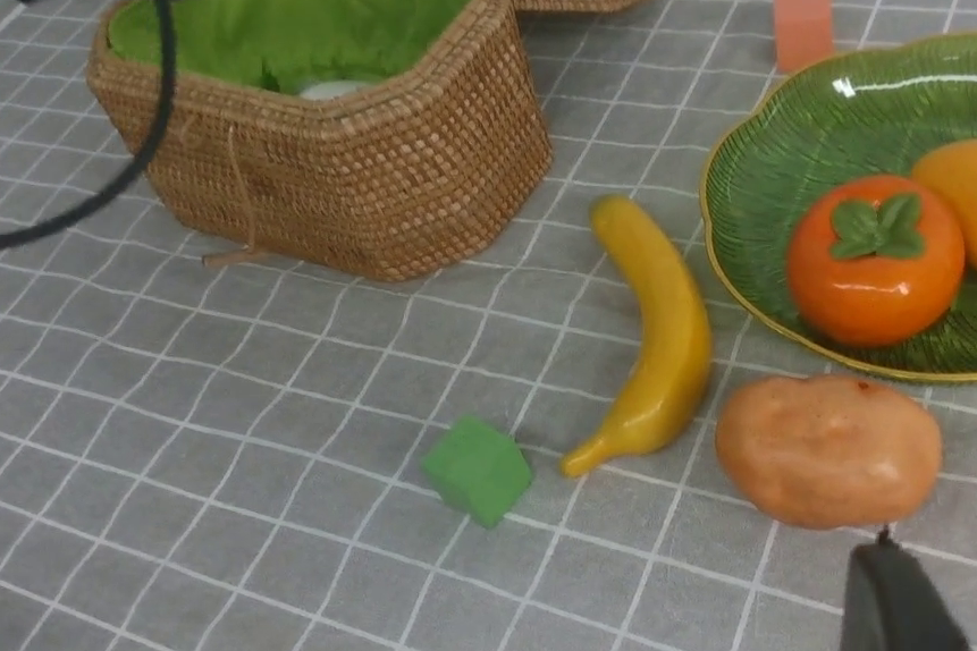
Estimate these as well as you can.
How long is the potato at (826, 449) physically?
9 centimeters
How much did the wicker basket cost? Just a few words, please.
Can't tell from the photo.
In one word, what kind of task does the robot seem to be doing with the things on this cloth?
Sorting
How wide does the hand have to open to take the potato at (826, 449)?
7 centimeters
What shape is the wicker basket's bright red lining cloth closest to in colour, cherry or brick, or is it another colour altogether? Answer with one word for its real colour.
Green
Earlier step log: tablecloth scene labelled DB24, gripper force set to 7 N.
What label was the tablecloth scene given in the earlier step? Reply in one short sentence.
The scene was labelled DB24.
